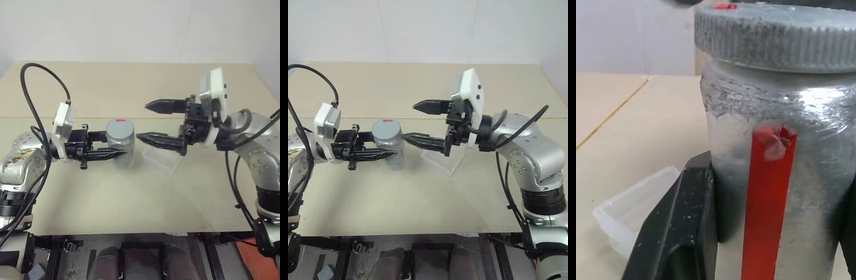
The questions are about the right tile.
Relative to the camera, the spot at pixel (619, 94) sits at a depth of 56 centimetres.
Depth-wise, of the spot at pixel (637, 77) and the grey lid near (791, 33), the nearer is the grey lid near (791, 33).
Going straight from the grey lid near (791, 33) to the spot at pixel (786, 263) covers 6 centimetres.
